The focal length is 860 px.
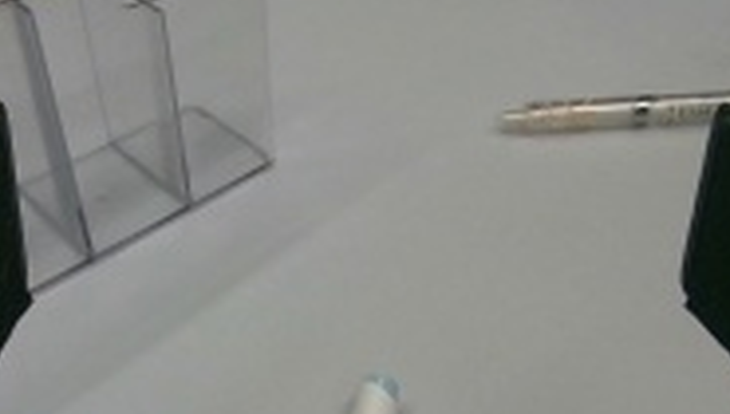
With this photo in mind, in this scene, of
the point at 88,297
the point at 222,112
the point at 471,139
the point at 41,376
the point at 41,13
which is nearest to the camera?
the point at 41,13

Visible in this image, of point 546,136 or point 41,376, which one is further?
point 546,136

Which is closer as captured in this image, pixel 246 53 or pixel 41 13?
pixel 41 13

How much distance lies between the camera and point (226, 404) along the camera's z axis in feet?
0.793

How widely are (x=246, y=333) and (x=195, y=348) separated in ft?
0.054

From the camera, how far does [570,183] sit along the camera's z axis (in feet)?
1.057

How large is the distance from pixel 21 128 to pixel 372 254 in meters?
0.120

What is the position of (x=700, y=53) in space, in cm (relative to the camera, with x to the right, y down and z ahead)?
(15.0, -6.9, 39.6)

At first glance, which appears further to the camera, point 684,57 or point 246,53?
point 684,57

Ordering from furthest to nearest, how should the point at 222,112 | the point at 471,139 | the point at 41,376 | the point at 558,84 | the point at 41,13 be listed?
the point at 558,84 > the point at 471,139 > the point at 222,112 > the point at 41,376 > the point at 41,13

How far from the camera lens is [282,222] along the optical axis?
304 millimetres

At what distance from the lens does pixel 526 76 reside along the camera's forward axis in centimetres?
38.2

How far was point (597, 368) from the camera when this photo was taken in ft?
0.831

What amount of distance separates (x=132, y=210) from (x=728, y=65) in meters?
0.266

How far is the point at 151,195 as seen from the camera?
0.958 feet

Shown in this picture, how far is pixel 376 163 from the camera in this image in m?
0.332

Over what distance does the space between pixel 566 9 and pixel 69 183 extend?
0.894ft

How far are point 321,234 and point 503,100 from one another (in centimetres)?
11.3

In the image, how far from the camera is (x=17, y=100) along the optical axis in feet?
0.778

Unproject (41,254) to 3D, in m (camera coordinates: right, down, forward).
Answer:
(-0.106, 0.016, 0.272)

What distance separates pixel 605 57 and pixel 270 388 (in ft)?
0.770

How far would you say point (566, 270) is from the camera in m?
0.286

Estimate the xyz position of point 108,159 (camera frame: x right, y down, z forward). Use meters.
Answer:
(-0.083, -0.015, 0.270)
